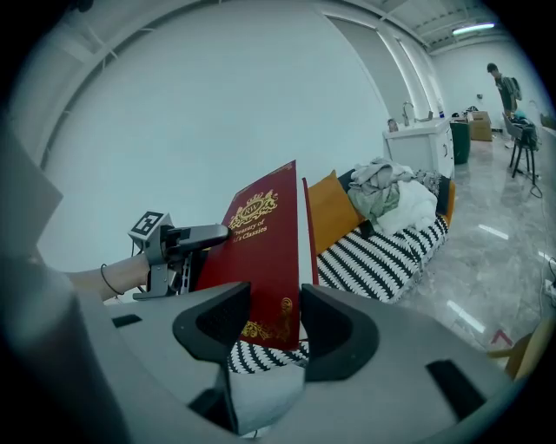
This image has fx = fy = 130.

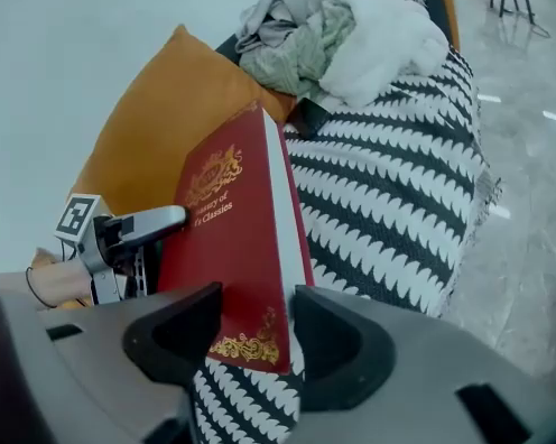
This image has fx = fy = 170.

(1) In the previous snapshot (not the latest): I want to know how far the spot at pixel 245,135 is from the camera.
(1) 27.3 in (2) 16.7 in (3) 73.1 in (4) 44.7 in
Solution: (1) 27.3 in
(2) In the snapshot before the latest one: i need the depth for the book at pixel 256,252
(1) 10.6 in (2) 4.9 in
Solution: (2) 4.9 in
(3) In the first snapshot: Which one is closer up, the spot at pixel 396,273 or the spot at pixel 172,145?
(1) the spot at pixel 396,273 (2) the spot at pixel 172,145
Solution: (1) the spot at pixel 396,273
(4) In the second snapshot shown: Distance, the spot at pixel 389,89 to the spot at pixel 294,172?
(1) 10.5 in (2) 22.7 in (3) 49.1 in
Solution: (1) 10.5 in
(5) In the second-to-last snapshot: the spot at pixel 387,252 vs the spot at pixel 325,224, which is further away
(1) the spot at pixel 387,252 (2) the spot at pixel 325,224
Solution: (2) the spot at pixel 325,224
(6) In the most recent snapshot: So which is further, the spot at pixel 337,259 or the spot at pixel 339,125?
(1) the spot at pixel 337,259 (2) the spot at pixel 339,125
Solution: (2) the spot at pixel 339,125
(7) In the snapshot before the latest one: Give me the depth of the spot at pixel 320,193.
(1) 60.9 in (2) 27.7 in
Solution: (2) 27.7 in
